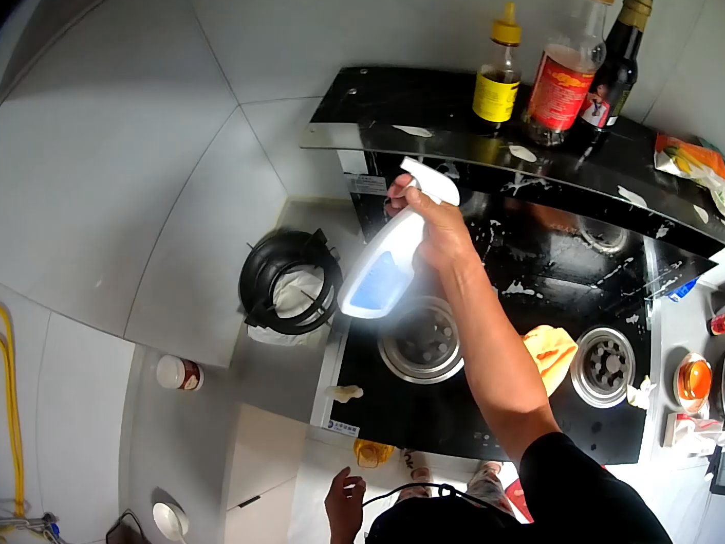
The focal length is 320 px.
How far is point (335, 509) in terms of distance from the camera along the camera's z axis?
1.540ft

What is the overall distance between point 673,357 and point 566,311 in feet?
1.428

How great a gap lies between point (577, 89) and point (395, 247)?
1.023ft

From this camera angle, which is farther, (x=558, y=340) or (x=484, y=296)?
(x=558, y=340)

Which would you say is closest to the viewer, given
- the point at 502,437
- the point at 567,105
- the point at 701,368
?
the point at 567,105

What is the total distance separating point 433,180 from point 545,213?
0.620 metres

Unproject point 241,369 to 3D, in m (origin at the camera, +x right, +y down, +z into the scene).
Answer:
(-0.329, 0.250, 0.770)

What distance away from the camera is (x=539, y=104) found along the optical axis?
28.5 centimetres

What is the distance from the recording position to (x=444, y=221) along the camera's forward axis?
1.276ft

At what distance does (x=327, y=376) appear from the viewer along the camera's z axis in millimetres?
742

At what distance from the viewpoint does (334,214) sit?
0.893 meters

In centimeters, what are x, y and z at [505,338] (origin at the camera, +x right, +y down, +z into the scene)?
(18.6, 8.6, 37.7)

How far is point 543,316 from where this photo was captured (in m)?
0.698

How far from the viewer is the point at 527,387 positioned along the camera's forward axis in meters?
0.349

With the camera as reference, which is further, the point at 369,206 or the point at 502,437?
the point at 369,206

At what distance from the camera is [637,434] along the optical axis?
1.691 feet

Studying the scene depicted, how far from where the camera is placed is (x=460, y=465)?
3.983ft

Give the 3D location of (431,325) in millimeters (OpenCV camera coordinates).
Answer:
(158, 122, 706)

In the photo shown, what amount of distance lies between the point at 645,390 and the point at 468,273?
710 mm

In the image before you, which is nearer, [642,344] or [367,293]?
[367,293]

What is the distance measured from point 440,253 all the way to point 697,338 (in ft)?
3.324

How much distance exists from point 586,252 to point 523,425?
0.624 m

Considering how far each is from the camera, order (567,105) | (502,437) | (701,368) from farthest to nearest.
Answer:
(701,368), (502,437), (567,105)
